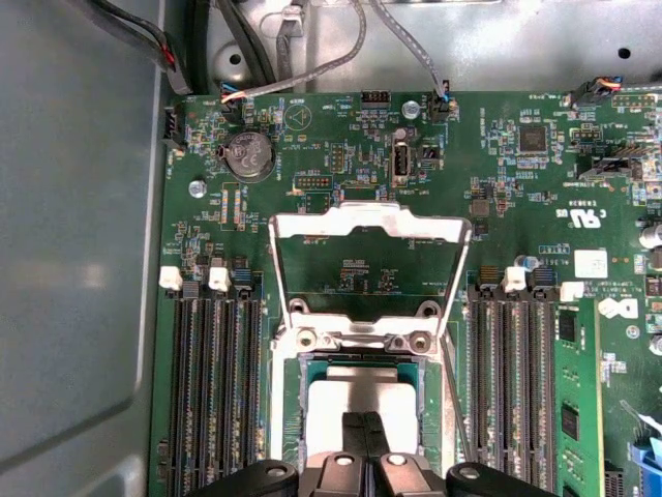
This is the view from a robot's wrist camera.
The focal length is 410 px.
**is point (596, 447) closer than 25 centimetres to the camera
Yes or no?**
yes

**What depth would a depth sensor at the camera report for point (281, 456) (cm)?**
It's about 17.0 centimetres away.

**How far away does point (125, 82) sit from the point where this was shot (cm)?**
The depth is 15.9 centimetres.

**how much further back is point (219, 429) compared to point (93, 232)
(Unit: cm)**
Close to 3.0 centimetres.

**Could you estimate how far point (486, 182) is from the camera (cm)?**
Around 17.5 centimetres.

